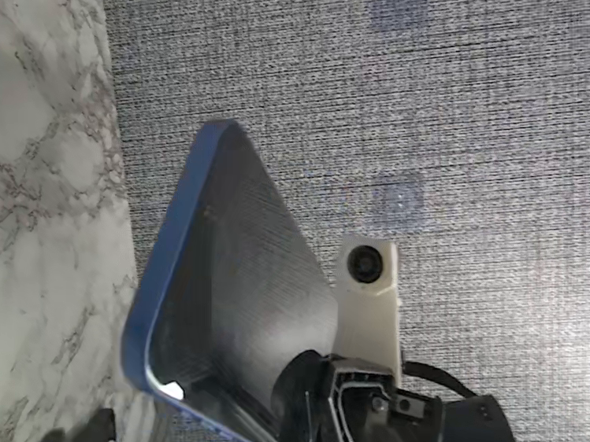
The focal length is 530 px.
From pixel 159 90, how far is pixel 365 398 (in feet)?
1.575

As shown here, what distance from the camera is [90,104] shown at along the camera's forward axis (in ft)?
1.632

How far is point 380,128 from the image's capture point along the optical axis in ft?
2.254

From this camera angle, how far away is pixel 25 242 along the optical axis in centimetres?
34.9

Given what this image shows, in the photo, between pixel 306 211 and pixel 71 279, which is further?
pixel 306 211

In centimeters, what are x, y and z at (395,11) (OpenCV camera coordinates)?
(12.0, -24.2, 65.2)

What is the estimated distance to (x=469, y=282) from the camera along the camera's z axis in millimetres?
746

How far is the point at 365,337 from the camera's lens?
0.335 metres

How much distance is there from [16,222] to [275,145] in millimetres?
392

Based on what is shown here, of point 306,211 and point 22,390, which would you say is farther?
point 306,211

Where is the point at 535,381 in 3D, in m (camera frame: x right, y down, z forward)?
(0.306, 0.191, 0.786)

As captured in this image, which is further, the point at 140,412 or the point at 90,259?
the point at 140,412

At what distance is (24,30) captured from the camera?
356 mm

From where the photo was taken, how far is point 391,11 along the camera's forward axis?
65.1 cm

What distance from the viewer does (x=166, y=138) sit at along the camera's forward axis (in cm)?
66.6

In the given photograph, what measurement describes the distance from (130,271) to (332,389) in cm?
41.2

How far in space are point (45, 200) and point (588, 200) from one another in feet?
2.127

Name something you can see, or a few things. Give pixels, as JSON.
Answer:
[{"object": "phone", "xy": [233, 276]}]
